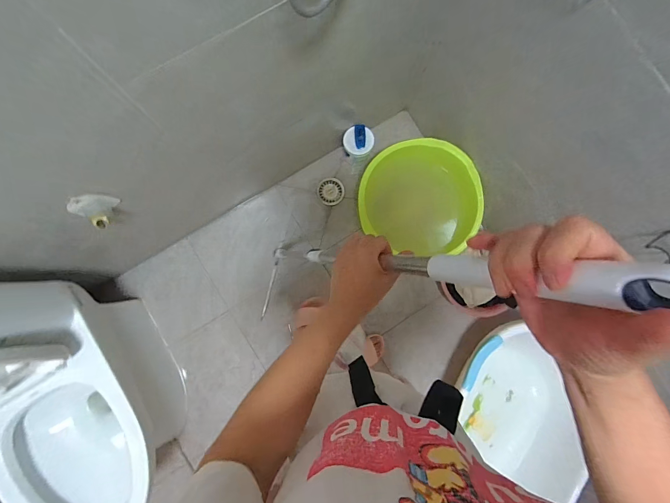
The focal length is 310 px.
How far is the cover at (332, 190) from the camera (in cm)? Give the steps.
Edge pixels: (331, 177), (331, 206)
True size ≈ 11.9 cm
Size in pixels = 206 − 177 = 29 px
Distance from the camera = focal length × true size ÷ size in pixels = 310 × 11.9 ÷ 29 = 127.2 cm
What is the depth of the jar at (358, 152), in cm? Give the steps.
Edge pixels: (354, 124), (354, 174)
True size ≈ 19.8 cm
Size in pixels = 174 − 124 = 50 px
Distance from the camera = focal length × true size ÷ size in pixels = 310 × 19.8 ÷ 50 = 122.8 cm
